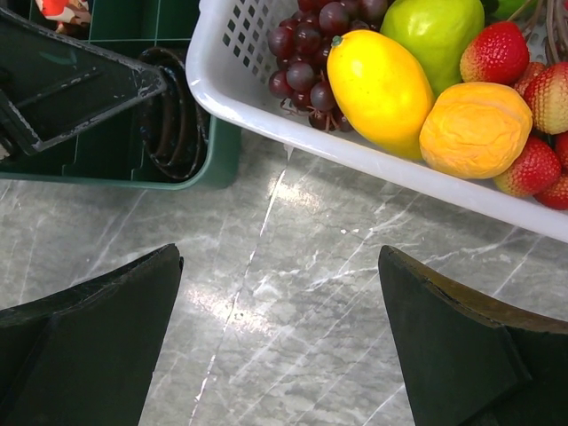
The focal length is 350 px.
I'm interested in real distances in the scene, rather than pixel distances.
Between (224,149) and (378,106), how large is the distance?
4.64 inches

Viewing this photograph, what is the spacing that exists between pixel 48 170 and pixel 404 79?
29.7 cm

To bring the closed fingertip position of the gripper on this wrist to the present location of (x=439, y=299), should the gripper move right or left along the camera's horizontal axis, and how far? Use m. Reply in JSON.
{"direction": "right", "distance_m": 0.044}

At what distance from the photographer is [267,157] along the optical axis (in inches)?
12.62

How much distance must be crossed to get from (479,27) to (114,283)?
0.261 metres

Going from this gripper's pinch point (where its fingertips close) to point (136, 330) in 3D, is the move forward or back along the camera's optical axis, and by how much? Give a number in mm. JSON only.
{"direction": "back", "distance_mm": 42}

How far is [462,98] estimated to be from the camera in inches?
8.09

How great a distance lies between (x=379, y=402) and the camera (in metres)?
0.291

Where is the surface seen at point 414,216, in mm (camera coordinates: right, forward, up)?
(105, 296, -5)

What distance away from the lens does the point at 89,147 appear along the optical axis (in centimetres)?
28.9

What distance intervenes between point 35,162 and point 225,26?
0.661 feet

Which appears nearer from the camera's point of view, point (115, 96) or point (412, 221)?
point (115, 96)

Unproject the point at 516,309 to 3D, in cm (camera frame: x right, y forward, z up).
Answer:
(5.4, 8.3, -2.4)

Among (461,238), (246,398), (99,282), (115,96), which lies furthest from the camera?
(246,398)

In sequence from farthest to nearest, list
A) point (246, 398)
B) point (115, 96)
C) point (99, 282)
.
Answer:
1. point (246, 398)
2. point (115, 96)
3. point (99, 282)

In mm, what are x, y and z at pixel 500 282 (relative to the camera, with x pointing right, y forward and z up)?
(170, 281, -58)

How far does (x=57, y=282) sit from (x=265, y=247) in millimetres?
220

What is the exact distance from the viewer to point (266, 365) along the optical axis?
1.014 ft

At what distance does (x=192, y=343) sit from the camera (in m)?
0.322

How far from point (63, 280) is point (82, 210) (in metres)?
0.073

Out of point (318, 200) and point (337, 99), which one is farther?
point (318, 200)

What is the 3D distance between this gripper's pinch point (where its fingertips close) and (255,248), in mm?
171

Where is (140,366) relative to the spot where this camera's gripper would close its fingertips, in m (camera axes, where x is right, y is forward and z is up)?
(-0.043, -0.039, -0.031)

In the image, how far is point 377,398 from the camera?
292mm

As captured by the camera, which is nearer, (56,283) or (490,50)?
(490,50)

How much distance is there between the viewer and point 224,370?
1.034ft

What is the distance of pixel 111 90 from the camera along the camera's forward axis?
0.669ft
